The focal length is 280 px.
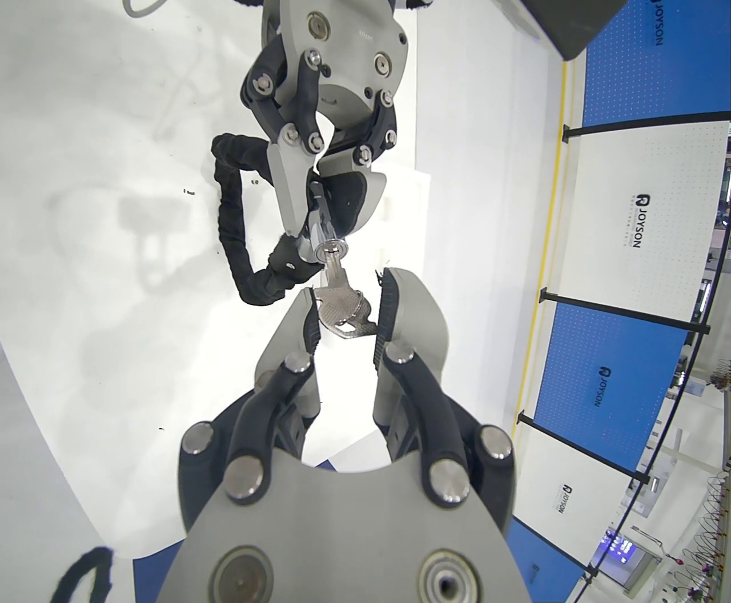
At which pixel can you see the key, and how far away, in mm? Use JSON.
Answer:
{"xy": [338, 306], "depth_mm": 129}

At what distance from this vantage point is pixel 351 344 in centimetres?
52.7

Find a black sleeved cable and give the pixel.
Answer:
(231, 217)

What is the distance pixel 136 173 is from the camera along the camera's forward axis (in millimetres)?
289

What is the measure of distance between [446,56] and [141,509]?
187.2cm

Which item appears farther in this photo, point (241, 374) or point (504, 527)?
point (241, 374)

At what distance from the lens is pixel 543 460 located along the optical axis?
117.75 inches

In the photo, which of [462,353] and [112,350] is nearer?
[112,350]

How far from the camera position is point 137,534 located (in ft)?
1.197

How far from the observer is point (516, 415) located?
2.927m

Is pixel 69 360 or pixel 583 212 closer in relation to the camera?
pixel 69 360

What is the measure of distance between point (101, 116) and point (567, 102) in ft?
10.659

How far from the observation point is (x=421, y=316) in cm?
10.1

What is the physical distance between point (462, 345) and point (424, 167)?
1225 millimetres

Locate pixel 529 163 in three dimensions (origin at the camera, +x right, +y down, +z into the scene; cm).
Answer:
(128.1, -95.3, 194.5)

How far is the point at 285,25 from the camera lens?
0.373 ft

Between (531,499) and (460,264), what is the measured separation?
3.464 meters

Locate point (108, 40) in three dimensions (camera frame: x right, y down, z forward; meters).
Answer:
(-0.255, -0.257, 0.244)

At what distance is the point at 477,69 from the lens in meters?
1.402
